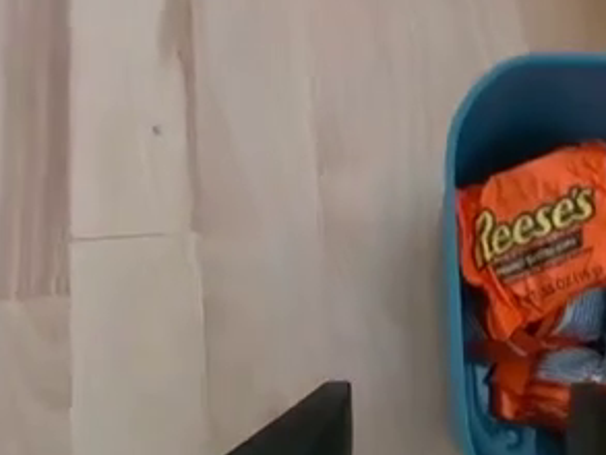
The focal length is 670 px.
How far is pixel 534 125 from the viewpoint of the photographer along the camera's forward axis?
22.6 centimetres

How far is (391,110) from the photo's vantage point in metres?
0.278

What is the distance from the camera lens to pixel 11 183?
0.885 ft

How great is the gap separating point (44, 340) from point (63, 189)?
0.187 feet

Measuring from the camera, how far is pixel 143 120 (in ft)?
0.908

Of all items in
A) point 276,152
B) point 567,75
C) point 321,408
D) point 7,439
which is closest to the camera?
point 321,408

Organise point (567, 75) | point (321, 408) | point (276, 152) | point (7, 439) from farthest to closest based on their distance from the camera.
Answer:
1. point (276, 152)
2. point (7, 439)
3. point (567, 75)
4. point (321, 408)

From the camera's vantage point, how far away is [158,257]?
0.261 meters

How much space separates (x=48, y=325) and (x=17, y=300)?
0.014 meters

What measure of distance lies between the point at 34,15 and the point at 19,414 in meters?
0.155

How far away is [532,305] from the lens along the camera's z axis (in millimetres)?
214

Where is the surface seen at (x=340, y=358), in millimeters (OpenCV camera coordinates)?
(14, 49, 250)

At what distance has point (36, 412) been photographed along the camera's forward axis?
246mm

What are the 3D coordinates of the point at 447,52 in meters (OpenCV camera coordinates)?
(0.062, -0.073, 0.286)

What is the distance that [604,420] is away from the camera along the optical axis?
0.084m

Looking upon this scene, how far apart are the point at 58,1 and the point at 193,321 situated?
5.54 inches

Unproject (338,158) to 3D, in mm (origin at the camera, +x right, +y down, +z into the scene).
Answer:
(15, -27, 272)

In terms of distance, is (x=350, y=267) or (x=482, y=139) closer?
(x=482, y=139)

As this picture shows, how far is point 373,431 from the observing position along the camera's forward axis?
24.3 centimetres

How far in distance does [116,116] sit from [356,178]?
96mm

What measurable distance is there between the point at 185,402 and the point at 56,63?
142mm

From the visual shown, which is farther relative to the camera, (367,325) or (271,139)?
(271,139)

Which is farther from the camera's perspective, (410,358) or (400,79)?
(400,79)
